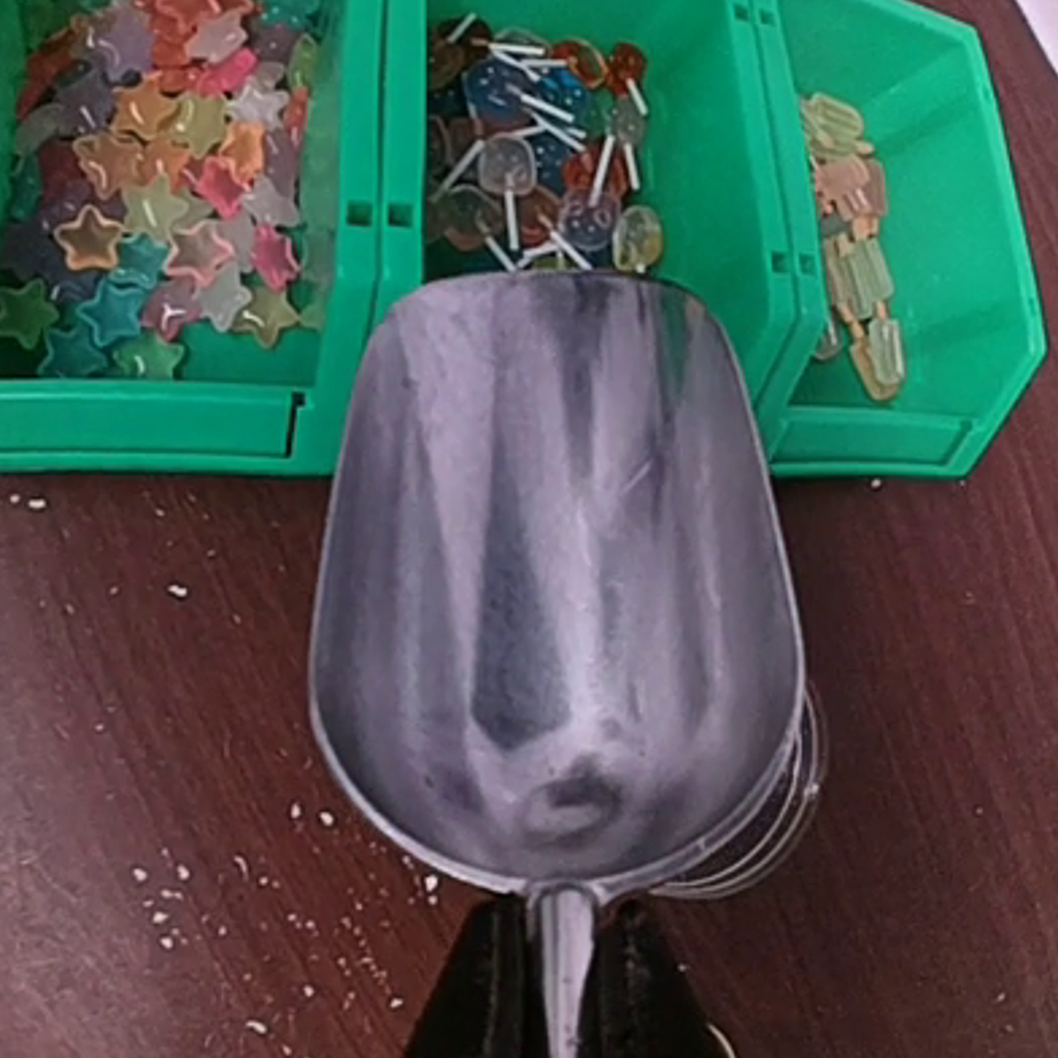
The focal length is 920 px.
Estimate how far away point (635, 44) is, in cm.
31.9
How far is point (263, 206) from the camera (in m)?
0.271
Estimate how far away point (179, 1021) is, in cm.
23.0
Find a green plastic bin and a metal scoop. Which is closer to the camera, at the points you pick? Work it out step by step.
Green plastic bin: at (848, 41), depth ≈ 32.8 cm
Metal scoop: at (562, 667), depth ≈ 9.6 cm
Comparison: 9.6 < 32.8
Closer: metal scoop
